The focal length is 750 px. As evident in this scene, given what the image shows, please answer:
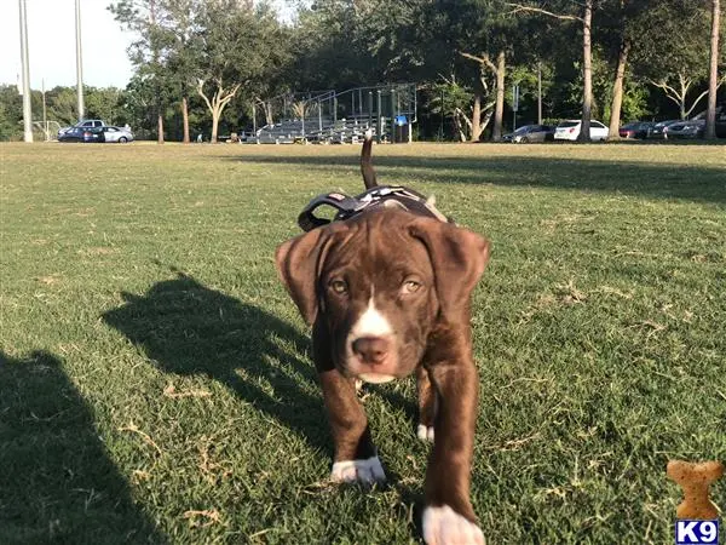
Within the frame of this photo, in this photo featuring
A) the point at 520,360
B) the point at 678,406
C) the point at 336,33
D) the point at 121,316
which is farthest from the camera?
the point at 336,33

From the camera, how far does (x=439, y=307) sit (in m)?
2.78

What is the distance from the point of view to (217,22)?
60.4 metres

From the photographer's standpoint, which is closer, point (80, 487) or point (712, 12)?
point (80, 487)

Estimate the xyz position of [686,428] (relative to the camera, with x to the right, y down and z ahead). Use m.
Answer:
(1.42, 0.68, 3.28)

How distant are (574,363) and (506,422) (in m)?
0.89

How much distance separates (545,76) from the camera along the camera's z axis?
6731 centimetres

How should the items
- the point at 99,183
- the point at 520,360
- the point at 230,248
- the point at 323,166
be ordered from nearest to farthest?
the point at 520,360 < the point at 230,248 < the point at 99,183 < the point at 323,166

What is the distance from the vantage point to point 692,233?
7.82m

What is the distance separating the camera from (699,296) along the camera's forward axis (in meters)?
5.34

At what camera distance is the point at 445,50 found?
5053 cm

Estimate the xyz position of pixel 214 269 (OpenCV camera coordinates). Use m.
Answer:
(-1.43, -0.03, 7.24)

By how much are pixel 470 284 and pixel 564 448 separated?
37.8 inches

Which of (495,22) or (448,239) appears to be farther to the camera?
(495,22)

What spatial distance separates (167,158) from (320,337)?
28640mm

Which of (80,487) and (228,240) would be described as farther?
(228,240)

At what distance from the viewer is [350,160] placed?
25.1 m

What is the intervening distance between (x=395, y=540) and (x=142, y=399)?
1910 mm

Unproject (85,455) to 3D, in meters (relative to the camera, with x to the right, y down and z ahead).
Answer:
(-1.24, 0.82, 3.35)

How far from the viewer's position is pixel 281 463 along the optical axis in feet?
10.6

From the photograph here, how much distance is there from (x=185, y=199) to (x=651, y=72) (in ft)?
147

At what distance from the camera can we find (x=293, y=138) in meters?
54.2

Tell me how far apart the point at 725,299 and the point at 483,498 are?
320 cm
